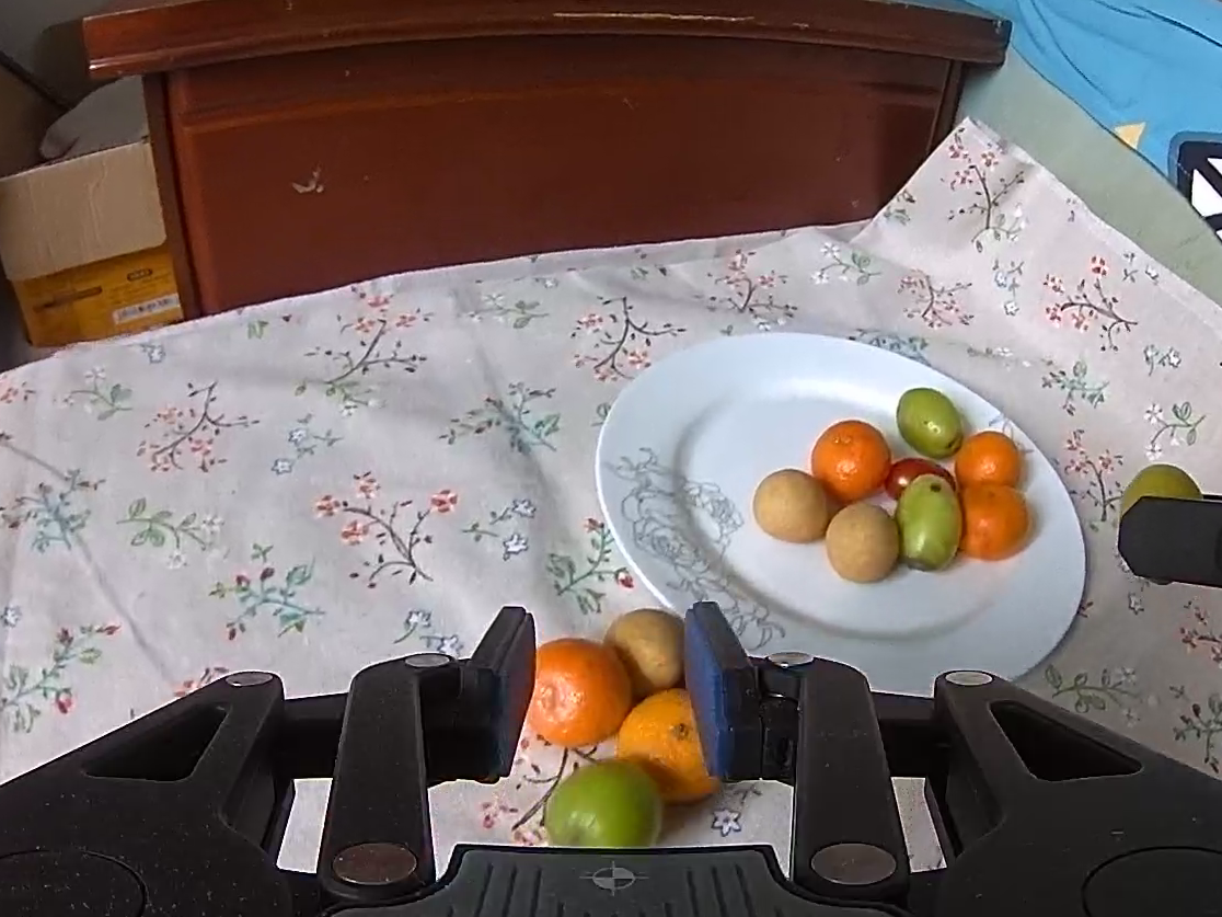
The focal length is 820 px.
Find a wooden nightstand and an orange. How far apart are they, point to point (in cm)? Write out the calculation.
Wooden nightstand: at (611, 89), depth ~ 38.2 cm
Orange: at (580, 697), depth ~ 22.3 cm
Gap in the image plane ~ 24.4 cm
Depth gap = 38.2 - 22.3 = 15.9 cm
Total distance = sqrt(gap in the image plane**2 + depth gap**2) = sqrt(24.4**2 + 15.9**2) = 29.1 cm
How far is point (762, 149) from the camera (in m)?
0.44
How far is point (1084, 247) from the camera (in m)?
0.39
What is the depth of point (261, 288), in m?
0.38
